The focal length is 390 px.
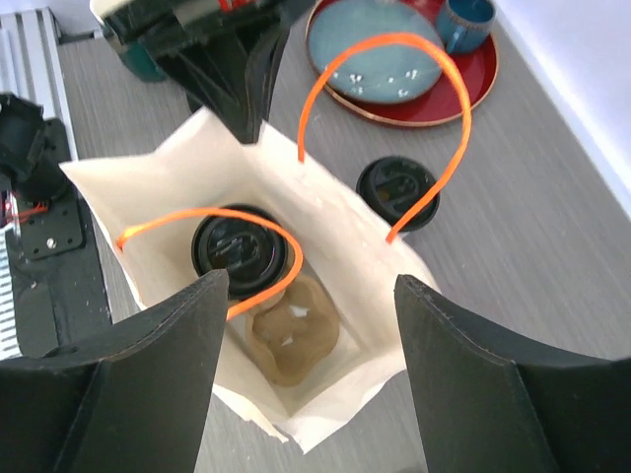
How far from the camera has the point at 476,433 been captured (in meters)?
0.07

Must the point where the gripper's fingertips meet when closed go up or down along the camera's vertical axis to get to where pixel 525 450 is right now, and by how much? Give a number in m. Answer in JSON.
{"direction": "down", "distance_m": 0.017}

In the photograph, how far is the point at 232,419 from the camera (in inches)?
16.88

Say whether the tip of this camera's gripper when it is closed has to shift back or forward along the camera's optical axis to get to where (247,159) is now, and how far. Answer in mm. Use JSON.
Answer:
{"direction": "forward", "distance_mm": 143}

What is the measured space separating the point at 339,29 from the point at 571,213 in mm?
442

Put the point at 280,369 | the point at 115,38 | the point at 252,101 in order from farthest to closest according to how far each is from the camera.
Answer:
the point at 280,369 > the point at 252,101 > the point at 115,38

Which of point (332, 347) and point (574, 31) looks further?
point (574, 31)

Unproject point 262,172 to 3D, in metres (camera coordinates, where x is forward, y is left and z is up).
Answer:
(0.301, 0.042, 0.049)

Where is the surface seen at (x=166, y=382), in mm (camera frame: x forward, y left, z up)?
(88, 35, -34)

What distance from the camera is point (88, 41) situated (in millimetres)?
590

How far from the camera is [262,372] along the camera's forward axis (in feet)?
1.31

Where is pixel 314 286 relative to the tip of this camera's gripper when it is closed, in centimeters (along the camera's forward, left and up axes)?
(27.8, 0.1, -3.7)

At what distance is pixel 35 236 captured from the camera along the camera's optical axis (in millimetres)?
476

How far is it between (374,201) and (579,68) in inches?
18.20

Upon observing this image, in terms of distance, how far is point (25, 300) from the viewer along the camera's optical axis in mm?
455

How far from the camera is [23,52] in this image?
57.5 cm

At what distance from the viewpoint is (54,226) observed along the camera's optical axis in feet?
1.58

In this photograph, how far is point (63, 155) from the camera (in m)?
0.52

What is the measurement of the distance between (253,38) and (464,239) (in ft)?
1.39

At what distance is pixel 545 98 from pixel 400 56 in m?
0.24

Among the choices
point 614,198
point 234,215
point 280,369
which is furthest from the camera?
point 614,198

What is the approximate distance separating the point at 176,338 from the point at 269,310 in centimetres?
34.4

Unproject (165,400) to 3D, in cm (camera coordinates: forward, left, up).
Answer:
(8.8, 3.5, -3.8)

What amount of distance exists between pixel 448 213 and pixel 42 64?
632 millimetres

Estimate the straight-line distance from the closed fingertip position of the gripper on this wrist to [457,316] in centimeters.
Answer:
6.5

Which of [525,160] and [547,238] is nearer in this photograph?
[547,238]

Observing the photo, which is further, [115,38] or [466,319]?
[115,38]
